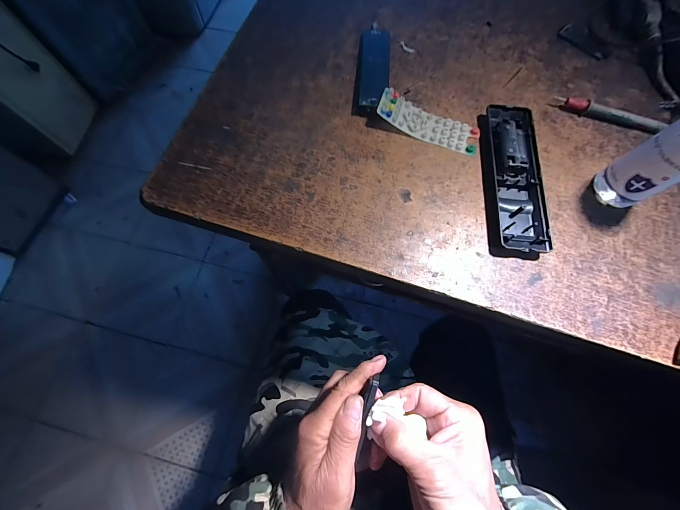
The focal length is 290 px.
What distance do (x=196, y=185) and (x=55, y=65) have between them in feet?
4.257

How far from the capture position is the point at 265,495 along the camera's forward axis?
0.833 ft

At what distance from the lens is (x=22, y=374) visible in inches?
32.93

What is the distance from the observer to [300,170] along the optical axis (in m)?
0.249

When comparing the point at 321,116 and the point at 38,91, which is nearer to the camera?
the point at 321,116

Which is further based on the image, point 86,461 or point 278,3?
point 86,461

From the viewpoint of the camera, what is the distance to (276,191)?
0.241 metres

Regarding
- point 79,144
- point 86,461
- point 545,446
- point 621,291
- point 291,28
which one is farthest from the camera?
point 79,144

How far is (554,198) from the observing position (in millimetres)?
252

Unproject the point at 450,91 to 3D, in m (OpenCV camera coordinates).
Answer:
(0.109, -0.161, 0.286)

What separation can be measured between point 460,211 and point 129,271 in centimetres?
107.8

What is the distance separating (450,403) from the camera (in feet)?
0.791

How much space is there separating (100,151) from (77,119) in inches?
4.77

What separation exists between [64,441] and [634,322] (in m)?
1.237

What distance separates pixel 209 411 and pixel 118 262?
1.881 feet

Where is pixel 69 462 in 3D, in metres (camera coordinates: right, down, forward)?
(-0.737, 0.566, 0.790)

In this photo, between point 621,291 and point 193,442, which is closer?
point 621,291

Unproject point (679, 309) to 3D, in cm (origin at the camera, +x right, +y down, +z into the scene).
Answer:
(26.0, 4.2, 22.2)

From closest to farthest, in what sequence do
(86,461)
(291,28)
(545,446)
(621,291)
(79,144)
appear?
(621,291)
(291,28)
(86,461)
(545,446)
(79,144)

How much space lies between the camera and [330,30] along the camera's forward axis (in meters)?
0.306

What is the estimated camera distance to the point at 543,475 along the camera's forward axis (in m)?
0.877

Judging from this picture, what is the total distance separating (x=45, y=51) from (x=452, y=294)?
1.492m

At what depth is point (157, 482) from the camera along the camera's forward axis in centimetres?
78.3
